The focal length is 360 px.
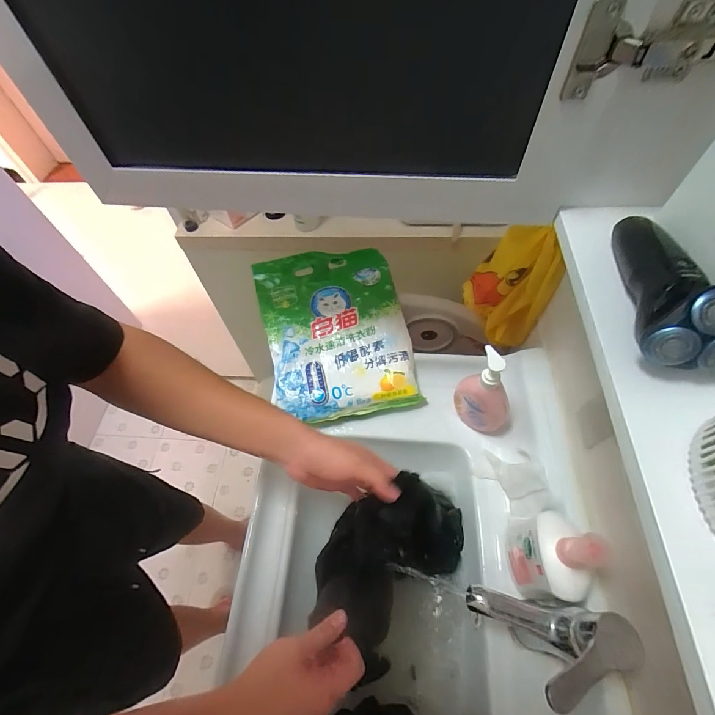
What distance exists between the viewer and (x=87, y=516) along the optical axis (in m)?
0.494

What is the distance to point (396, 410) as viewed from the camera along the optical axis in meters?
0.654

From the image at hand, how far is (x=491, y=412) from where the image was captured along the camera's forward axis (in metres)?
0.571

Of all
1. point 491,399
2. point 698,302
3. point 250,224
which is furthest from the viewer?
point 250,224

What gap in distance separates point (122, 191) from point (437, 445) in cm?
58.6

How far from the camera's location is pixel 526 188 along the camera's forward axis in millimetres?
370

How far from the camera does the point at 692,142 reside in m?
0.325

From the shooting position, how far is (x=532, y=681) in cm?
46.2

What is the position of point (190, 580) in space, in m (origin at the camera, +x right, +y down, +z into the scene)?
(-0.569, 0.761, 1.188)

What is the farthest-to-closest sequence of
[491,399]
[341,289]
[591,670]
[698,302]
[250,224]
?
[250,224] > [341,289] > [491,399] > [591,670] > [698,302]

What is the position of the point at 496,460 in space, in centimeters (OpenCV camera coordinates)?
(22.6, 16.9, 59.7)

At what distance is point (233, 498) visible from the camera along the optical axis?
132.1cm

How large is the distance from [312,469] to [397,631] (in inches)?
14.58

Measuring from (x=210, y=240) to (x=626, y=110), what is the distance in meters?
0.795

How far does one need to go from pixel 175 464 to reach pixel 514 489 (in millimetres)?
1293

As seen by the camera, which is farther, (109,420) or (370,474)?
(109,420)

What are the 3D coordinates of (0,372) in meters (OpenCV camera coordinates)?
(-0.265, 0.011, 0.257)

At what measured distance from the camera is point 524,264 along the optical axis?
629 millimetres

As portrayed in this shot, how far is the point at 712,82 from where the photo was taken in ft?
0.966

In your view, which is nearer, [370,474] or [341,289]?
[370,474]

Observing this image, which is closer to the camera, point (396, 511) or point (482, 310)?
point (396, 511)

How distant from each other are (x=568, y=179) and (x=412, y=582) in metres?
0.600

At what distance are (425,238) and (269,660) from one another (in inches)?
31.93
